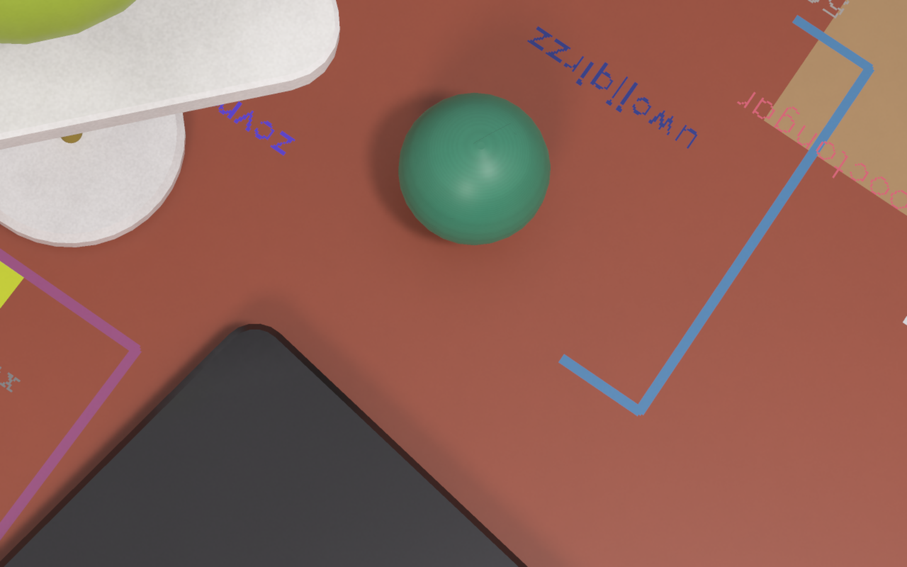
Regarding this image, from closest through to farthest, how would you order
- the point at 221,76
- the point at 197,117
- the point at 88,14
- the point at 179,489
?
the point at 88,14, the point at 221,76, the point at 179,489, the point at 197,117

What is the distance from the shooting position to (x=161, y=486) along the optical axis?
540mm

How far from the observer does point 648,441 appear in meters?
0.565

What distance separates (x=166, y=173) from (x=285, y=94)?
0.041 meters

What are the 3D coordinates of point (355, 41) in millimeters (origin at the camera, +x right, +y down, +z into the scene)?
(-27, -67, 586)

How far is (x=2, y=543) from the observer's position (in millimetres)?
545

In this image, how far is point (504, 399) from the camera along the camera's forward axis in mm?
564

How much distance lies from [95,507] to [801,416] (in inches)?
7.36

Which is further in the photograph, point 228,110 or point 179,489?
point 228,110

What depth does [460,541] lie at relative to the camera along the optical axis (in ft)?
1.778

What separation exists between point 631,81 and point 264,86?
176 millimetres

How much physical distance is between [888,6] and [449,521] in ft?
0.638

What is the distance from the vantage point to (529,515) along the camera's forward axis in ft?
1.828

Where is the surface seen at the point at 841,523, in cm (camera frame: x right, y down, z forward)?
(10.2, 6.3, 56.3)

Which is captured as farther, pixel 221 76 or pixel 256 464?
pixel 256 464

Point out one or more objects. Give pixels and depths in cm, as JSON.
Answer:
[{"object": "ball", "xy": [474, 169], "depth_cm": 53.9}]

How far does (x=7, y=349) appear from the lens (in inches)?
21.95

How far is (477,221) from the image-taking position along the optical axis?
0.545 m
